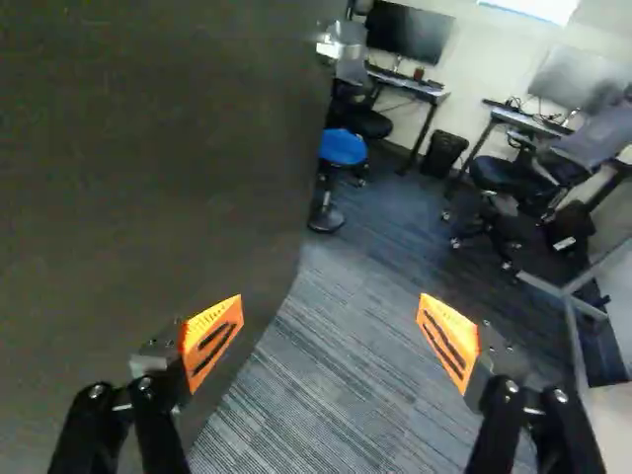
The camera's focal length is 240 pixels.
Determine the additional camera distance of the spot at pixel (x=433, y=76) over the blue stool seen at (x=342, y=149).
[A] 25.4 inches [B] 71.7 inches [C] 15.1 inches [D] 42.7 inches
D
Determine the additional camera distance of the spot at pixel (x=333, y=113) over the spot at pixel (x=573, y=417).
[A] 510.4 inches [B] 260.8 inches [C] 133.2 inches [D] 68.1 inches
D
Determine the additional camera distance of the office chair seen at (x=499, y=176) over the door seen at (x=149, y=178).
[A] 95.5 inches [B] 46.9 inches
B
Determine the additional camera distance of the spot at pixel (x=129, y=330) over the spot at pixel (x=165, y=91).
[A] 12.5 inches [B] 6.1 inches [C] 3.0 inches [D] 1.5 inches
C
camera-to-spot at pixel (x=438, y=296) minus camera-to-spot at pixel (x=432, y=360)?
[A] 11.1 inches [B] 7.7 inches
A
